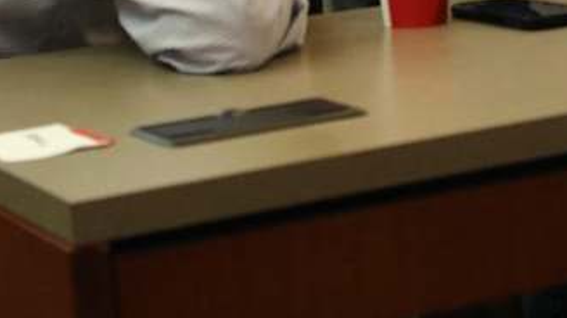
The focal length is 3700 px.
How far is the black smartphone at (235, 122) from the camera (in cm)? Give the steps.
Edge pixels: (144, 139), (354, 106)
True size across the line of sight ≈ 17.1 cm
Size in pixels = √((354 − 144)² + (139 − 106)²) = 213 px
Distance = focal length × true size ÷ size in pixels = 3700 × 17.1 ÷ 213 = 297.0 cm
